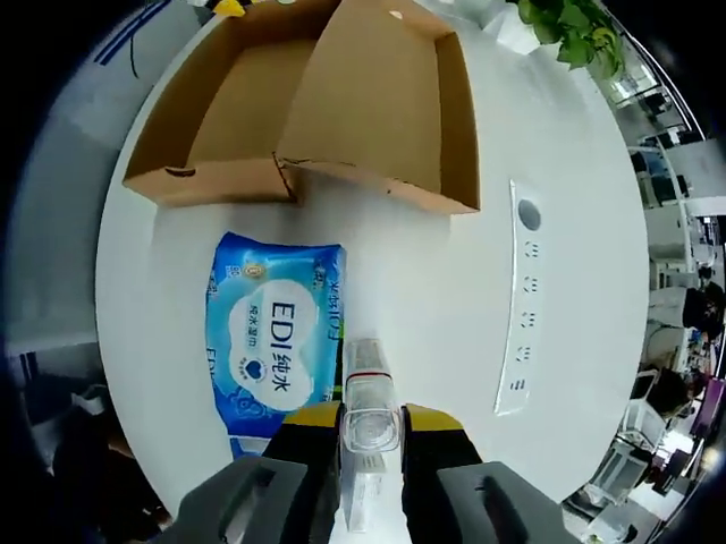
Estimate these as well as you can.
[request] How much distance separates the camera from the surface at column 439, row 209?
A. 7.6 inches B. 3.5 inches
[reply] A
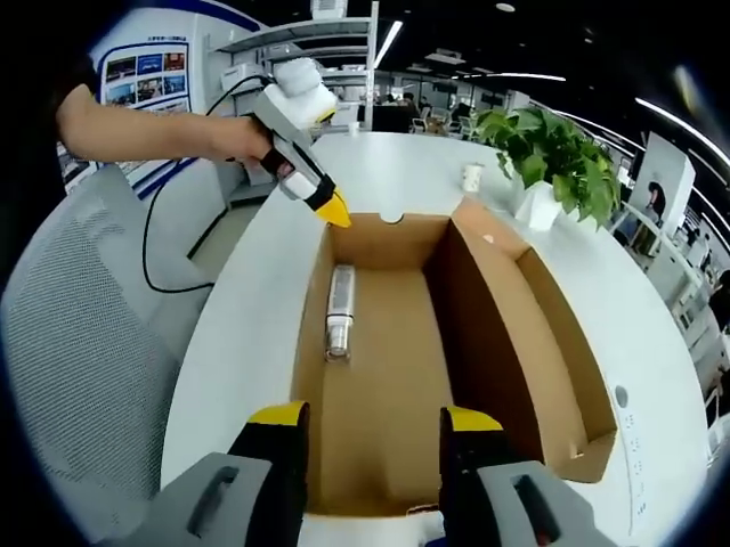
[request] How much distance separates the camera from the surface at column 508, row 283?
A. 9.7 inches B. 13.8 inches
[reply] A
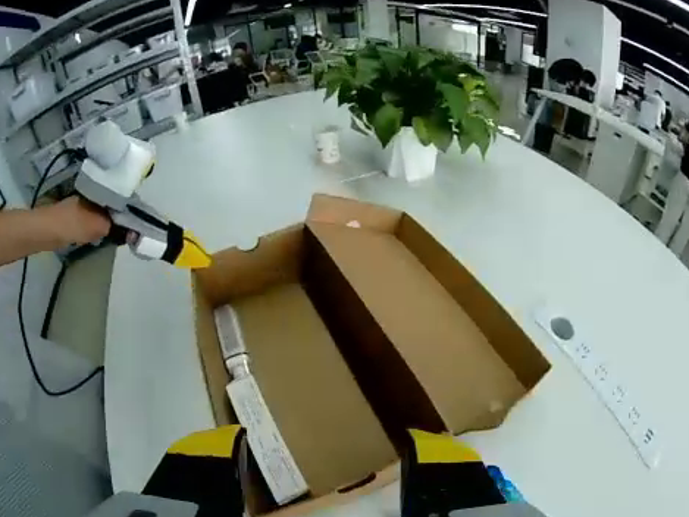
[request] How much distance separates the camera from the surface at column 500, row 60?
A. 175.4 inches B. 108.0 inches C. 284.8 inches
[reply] A
